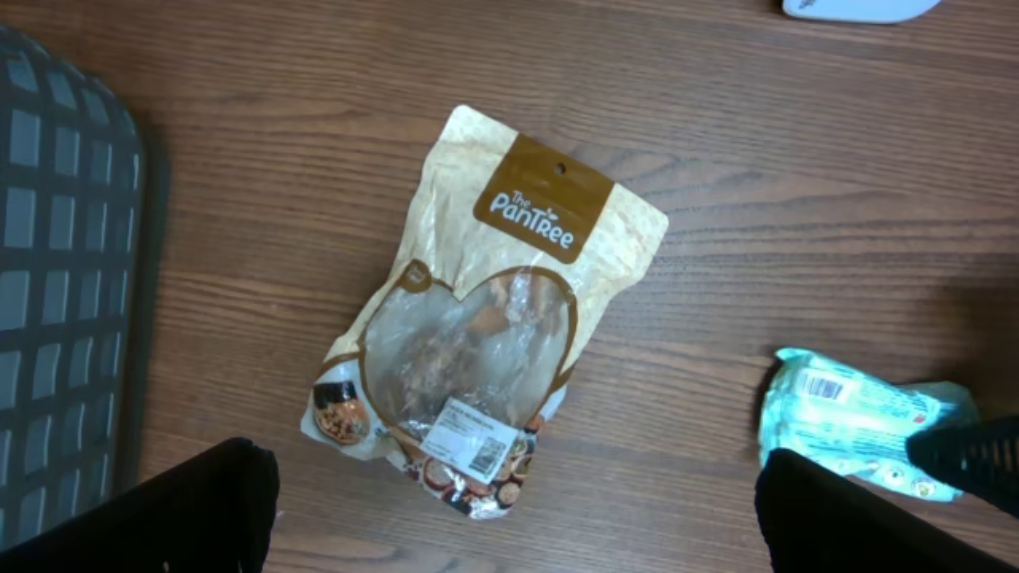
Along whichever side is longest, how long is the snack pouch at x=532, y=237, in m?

Approximately 0.218 m

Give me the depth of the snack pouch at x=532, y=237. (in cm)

Approximately 30.7 cm

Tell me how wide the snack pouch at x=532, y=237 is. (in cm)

Approximately 13.1 cm

